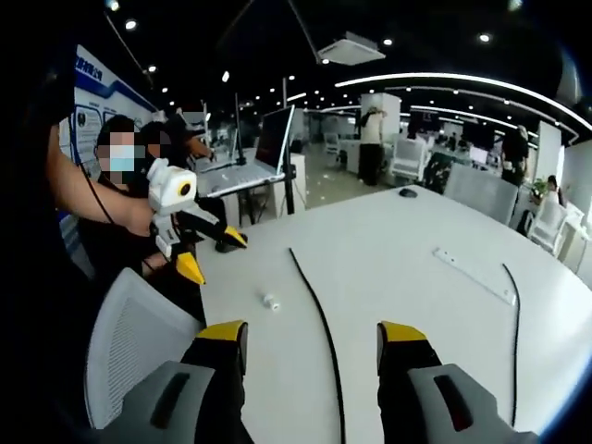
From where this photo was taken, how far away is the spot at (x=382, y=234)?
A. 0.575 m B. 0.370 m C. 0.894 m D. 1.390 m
A. 0.575 m
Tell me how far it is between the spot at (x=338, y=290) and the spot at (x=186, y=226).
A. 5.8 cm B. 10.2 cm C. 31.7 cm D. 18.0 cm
C. 31.7 cm
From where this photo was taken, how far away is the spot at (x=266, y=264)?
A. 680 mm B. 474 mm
B. 474 mm
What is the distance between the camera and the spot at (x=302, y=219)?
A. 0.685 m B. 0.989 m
A. 0.685 m
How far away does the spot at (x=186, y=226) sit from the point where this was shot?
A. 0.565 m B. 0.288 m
B. 0.288 m
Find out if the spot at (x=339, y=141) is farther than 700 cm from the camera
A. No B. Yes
A. No
